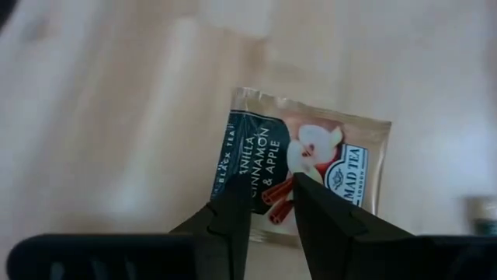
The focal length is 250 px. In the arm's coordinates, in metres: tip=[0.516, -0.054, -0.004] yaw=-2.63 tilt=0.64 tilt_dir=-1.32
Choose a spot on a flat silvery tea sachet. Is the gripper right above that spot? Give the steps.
Flat silvery tea sachet: at (314, 146)
Spot straight below the gripper: (273, 186)
Error right in the image ≈ 0.014 m
Error up in the image ≈ 0.014 m
Image right, in the arm's axes = (cos(yaw), sin(yaw)) = (cos(-2.63), sin(-2.63)) = (-0.872, -0.490)
Image up, in the arm's axes = (-sin(yaw), cos(yaw)) = (0.490, -0.872)
Move = error right × image right + error up × image up = 0.014 × (-0.872, -0.490) + 0.014 × (0.490, -0.872) = (-0.005, -0.019) m
Goal = tip + move = (0.516, -0.054) + (-0.005, -0.019) = (0.511, -0.073) m
Distance to move = √((-0.005)² + (-0.019)²) = 0.01965 m
Lined up (within 0.02 m)? 0.01965 < 0.02, so yes
